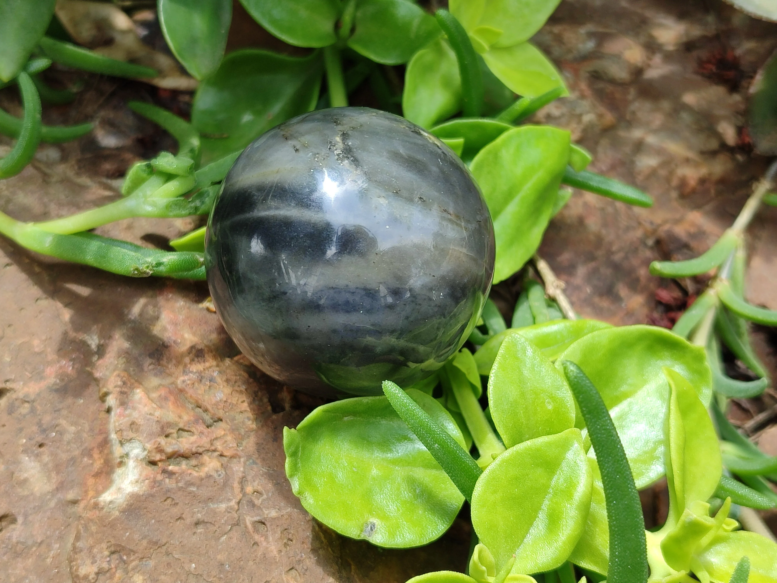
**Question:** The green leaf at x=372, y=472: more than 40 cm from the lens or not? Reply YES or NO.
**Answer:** NO.

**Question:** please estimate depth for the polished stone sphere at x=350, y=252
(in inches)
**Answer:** About 7 in.

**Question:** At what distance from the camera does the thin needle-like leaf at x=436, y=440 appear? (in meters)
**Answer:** About 0.17 m.

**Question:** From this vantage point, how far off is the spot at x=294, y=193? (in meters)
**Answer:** About 0.17 m.

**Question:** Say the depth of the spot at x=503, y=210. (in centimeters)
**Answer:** About 22 cm.

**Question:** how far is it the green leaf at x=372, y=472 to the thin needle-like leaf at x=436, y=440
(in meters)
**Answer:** About 0.02 m.

